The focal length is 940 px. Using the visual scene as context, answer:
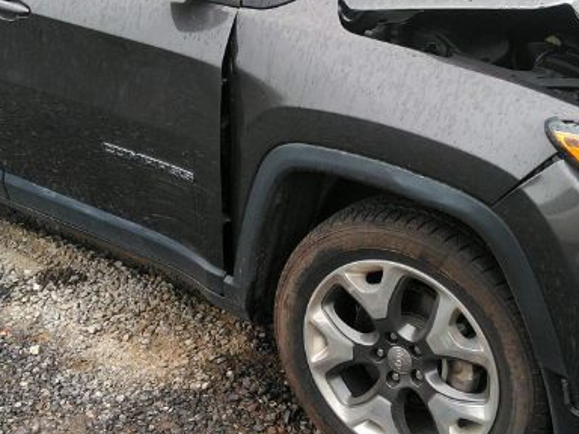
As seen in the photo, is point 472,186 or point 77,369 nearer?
point 472,186

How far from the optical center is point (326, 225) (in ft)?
7.88

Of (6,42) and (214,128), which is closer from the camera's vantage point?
(214,128)

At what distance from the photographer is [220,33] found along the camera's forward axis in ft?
8.09

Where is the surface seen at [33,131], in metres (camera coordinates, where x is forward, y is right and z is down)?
(3.09, -0.83, -0.28)

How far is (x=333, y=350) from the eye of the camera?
2.49m

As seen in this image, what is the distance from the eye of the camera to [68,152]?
300 cm

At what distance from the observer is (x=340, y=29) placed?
2.27 meters

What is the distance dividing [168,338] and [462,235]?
144cm

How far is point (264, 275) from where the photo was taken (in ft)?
8.57

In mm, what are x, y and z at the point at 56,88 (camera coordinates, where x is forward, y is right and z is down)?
(2924, -719, -402)

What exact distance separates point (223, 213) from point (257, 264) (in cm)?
17

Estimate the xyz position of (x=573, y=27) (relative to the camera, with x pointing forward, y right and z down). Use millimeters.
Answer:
(2005, 627, -417)

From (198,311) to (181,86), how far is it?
1126 millimetres

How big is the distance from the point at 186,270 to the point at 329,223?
0.60 m

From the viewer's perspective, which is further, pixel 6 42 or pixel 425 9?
pixel 6 42

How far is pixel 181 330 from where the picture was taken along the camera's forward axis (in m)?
3.32

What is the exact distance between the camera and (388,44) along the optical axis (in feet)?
7.20

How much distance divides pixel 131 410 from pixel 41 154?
2.88 ft

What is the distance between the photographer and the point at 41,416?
9.59 feet

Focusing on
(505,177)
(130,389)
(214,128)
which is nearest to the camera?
(505,177)

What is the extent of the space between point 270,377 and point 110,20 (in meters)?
1.21

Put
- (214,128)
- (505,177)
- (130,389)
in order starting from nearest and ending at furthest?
(505,177) < (214,128) < (130,389)
